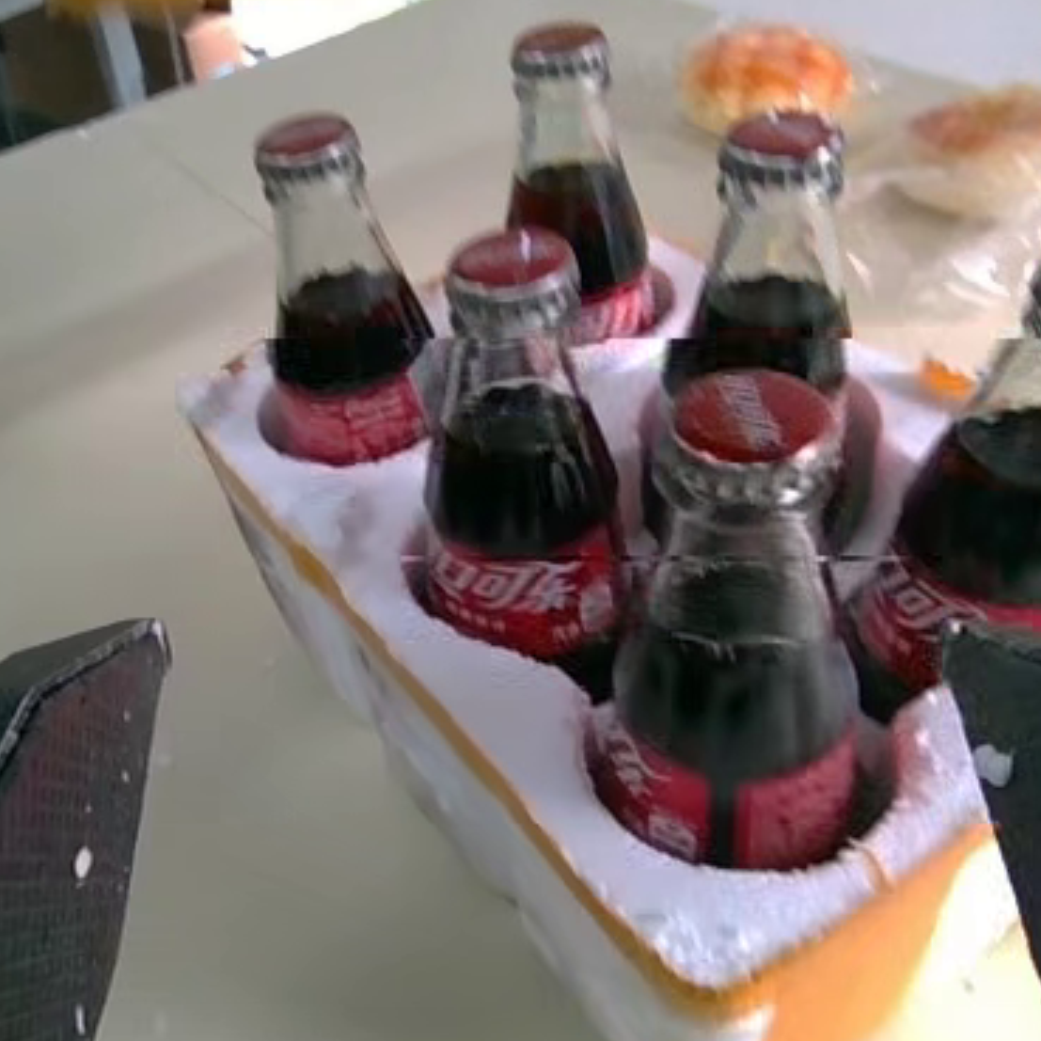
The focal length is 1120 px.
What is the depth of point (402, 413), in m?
0.326
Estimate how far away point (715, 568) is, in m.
0.189
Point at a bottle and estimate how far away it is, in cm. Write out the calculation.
Location: (354, 328)
Edge pixels: (337, 116), (352, 462)
Size in pixels = sqrt((352 - 337)**2 + (462 - 116)**2) = 346 px
True size ~ 9.5 cm
Distance from the camera = focal length * true size / size in pixels = 1120 * 9.5 / 346 = 30.8 cm
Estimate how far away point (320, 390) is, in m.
0.322
